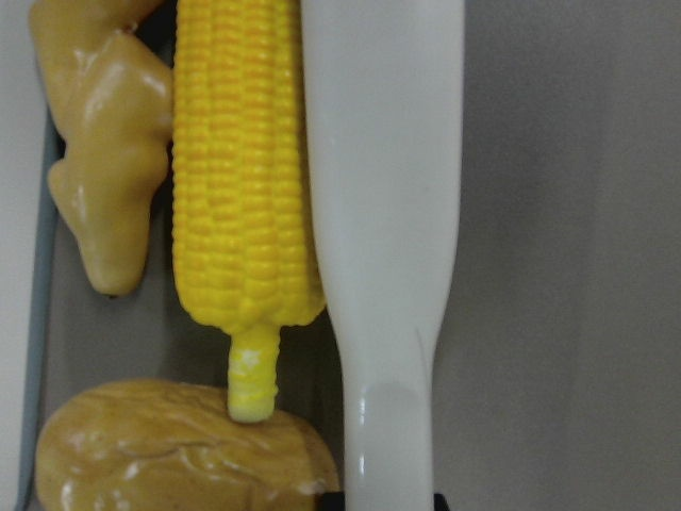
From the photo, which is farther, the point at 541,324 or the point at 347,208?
the point at 541,324

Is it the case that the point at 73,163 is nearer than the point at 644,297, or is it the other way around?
the point at 73,163

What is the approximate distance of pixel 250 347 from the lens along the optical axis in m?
0.14

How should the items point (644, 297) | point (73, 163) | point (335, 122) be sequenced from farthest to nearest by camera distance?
point (644, 297) → point (73, 163) → point (335, 122)

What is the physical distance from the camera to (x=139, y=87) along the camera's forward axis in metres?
0.15

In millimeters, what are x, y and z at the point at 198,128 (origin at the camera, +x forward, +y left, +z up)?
(133, 39, 34)

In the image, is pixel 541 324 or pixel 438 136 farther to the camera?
pixel 541 324

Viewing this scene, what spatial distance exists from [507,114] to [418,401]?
0.355 feet

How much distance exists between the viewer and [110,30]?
153 millimetres

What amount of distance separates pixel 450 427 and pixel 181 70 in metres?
0.15

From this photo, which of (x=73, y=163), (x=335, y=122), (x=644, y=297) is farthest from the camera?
(x=644, y=297)

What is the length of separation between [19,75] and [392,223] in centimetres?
15.2

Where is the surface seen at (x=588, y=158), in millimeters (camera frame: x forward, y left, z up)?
(174, -87, 34)

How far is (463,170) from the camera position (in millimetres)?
175

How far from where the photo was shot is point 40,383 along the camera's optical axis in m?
0.19

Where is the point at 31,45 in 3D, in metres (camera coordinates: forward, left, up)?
(0.174, 0.111, 0.074)

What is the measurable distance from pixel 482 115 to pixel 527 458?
5.02 inches

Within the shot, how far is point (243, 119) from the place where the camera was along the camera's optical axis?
130 millimetres

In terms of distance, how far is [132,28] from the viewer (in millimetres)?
157

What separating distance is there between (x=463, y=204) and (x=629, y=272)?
0.212 feet

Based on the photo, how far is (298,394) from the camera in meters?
0.18

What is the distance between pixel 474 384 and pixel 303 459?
7.1 cm

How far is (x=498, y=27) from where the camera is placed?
0.17 metres
